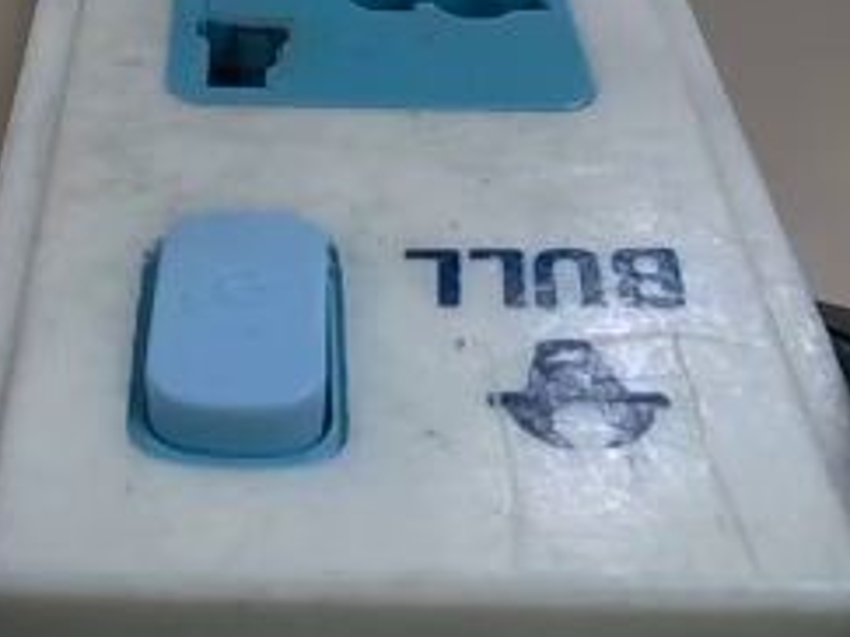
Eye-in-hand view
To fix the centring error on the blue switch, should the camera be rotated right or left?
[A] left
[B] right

[A]

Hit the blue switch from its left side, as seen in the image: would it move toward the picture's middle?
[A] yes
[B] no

[A]

